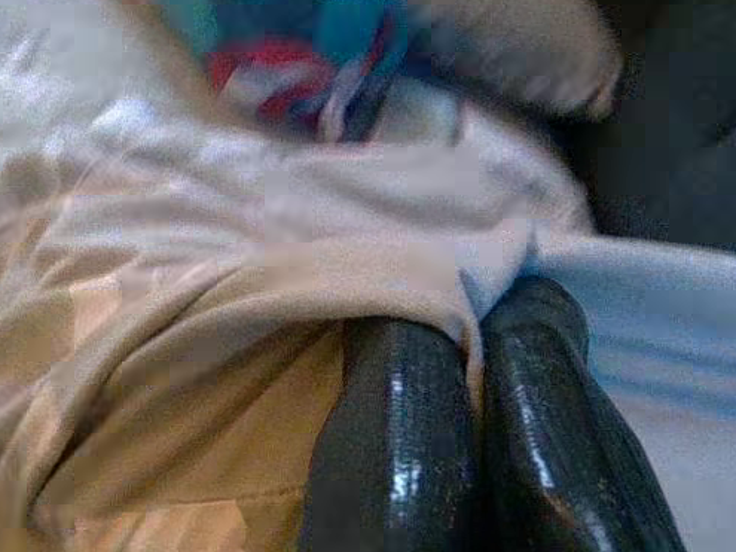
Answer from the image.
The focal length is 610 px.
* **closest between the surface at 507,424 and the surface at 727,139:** surface at 507,424
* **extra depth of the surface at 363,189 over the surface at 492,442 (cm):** 34.8
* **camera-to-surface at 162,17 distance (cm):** 58.8
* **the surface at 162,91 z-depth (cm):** 55.0
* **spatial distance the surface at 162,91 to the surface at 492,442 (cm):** 55.8
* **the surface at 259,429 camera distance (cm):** 10.4
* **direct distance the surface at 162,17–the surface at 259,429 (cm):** 58.6
